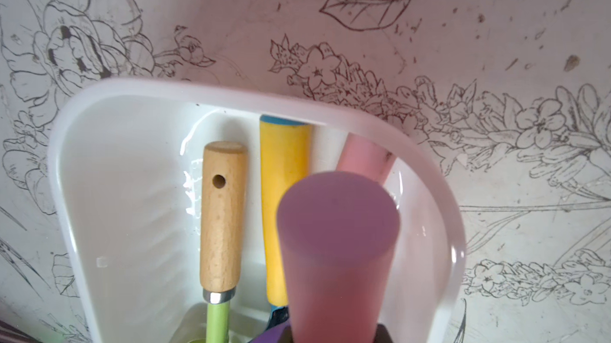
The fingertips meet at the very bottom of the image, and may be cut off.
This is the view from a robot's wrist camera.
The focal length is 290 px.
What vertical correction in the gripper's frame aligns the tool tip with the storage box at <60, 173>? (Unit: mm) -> Up 36 mm
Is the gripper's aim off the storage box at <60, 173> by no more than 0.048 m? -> Nope
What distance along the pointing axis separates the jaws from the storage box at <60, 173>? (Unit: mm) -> Approximately 41 mm
